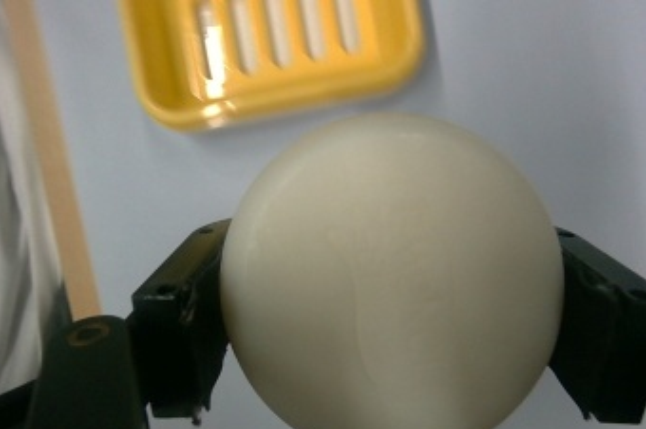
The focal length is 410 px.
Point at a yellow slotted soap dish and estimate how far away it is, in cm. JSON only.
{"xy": [268, 57], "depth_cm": 20.6}
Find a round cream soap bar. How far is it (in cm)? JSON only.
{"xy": [392, 285], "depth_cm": 7.0}
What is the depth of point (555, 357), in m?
0.084
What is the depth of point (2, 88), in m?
0.259
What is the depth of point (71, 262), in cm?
24.6
